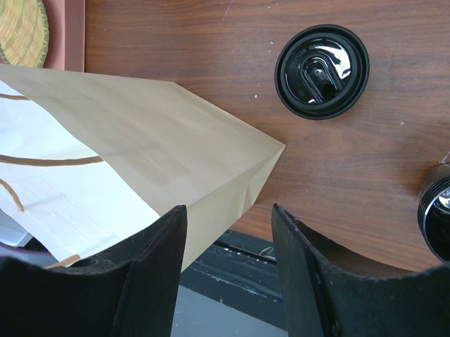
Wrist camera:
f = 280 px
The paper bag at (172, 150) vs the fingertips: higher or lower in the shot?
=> Higher.
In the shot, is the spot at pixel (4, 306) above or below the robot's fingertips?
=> Below.
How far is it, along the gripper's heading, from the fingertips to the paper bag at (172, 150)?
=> 7.7 cm.
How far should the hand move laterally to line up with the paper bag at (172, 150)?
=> 4.6 cm left.
